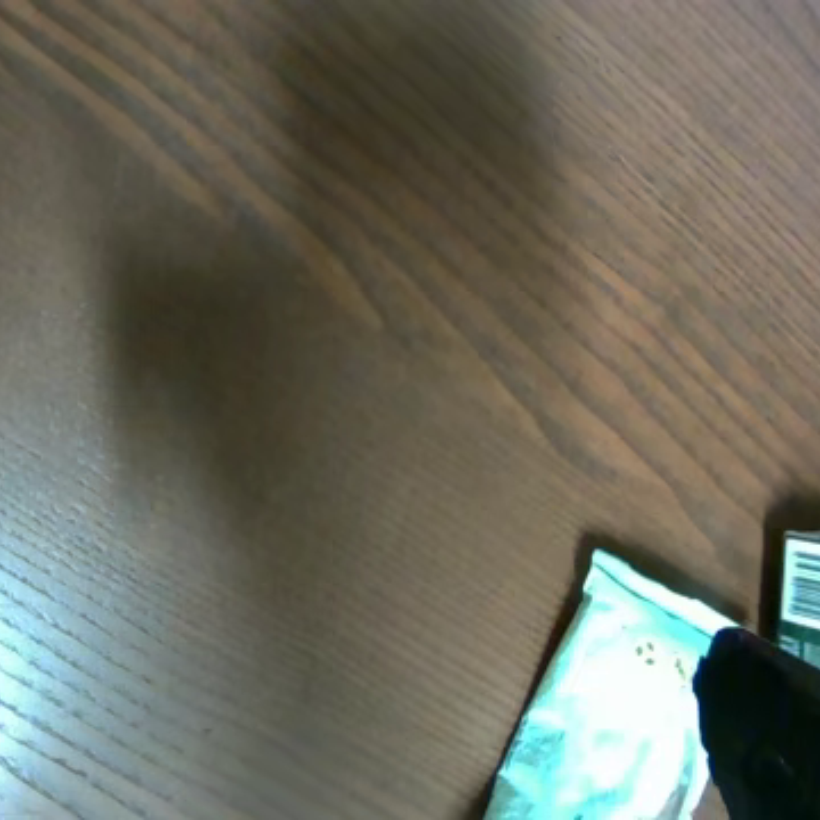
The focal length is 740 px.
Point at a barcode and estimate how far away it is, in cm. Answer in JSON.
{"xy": [816, 559], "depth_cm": 27.3}
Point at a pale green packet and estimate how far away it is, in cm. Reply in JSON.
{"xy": [609, 755], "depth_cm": 24.0}
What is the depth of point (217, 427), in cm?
23.2
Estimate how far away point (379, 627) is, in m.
0.247
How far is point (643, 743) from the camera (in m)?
0.240
